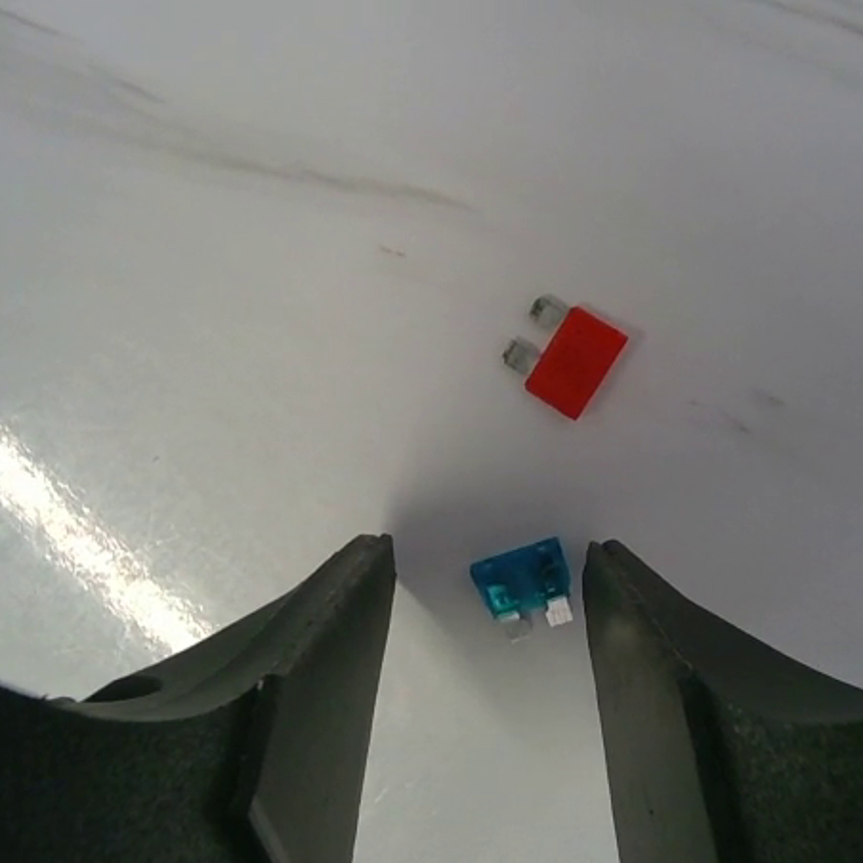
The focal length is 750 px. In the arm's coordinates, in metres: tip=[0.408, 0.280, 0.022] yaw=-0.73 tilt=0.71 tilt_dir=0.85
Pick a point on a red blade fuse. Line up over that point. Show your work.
Red blade fuse: at (566, 373)
Where the gripper would land: (474, 545)
Gap right in the image ≈ 0.018 m
Gap up in the image ≈ 0.036 m
Image right, in the arm's axes = (cos(yaw), sin(yaw)) = (cos(-0.73), sin(-0.73)) = (0.745, -0.667)
Image up, in the arm's axes = (-sin(yaw), cos(yaw)) = (0.667, 0.745)
Move = gap right × image right + gap up × image up = 0.018 × (0.745, -0.667) + 0.036 × (0.667, 0.745) = (0.037, 0.015) m
Target = tip + move = (0.408, 0.280) + (0.037, 0.015) = (0.445, 0.295) m
Length of the move = √(0.037² + 0.015²) = 0.040 m
Lined up before the move (within 0.02 m)? 0.040 ≥ 0.02, so no
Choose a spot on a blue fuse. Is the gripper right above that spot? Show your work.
Blue fuse: at (520, 583)
Where the gripper would land: (474, 545)
Gap right in the image ≈ 0.009 m
Gap up in the image ≈ -0.007 m
Image right, in the arm's axes = (cos(yaw), sin(yaw)) = (cos(-0.73), sin(-0.73)) = (0.745, -0.667)
Image up, in the arm's axes = (-sin(yaw), cos(yaw)) = (0.667, 0.745)
Move = gap right × image right + gap up × image up = 0.009 × (0.745, -0.667) + (-0.007) × (0.667, 0.745) = (0.002, -0.011) m
Target = tip + move = (0.408, 0.280) + (0.002, -0.011) = (0.410, 0.269) m
Length of the move = √(0.002² + (-0.011)²) = 0.011 m
Lined up (within 0.02 m)? 0.011 < 0.02, so yes
